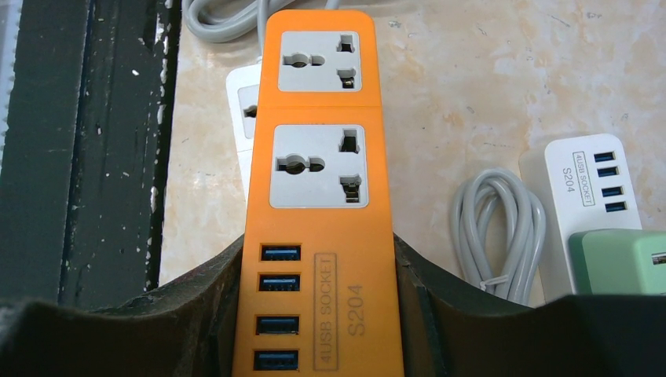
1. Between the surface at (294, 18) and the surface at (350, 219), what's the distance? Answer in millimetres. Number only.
96
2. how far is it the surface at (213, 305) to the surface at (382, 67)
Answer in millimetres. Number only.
216
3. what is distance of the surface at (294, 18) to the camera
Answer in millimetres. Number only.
149
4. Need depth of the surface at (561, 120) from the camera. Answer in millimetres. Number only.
240
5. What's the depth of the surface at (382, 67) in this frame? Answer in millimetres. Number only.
250
